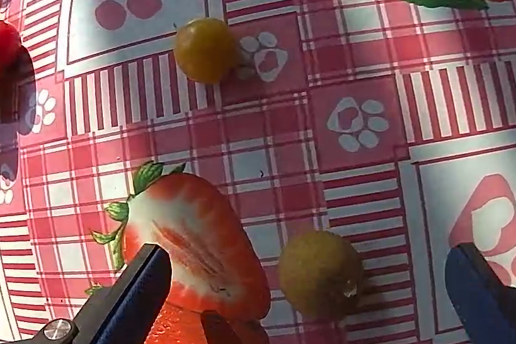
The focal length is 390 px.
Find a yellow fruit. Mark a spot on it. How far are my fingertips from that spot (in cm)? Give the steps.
Where the fingertips would meet: pixel (310, 251), depth ≈ 12.9 cm
Yellow fruit: pixel (206, 48), depth ≈ 11.6 cm
Ahead = object depth - fingertip depth = 11.6 - 12.9 = -1.3 cm
Right of the fingertips ≈ -3.2 cm
Down from the fingertips ≈ -6.6 cm
Total distance = √(ahead² + right² + down²) = √((-1.3)² + (-3.2)² + (-6.6)²) = 7.4 cm
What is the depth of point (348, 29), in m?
0.130
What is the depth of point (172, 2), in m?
0.135
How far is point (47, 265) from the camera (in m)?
0.131
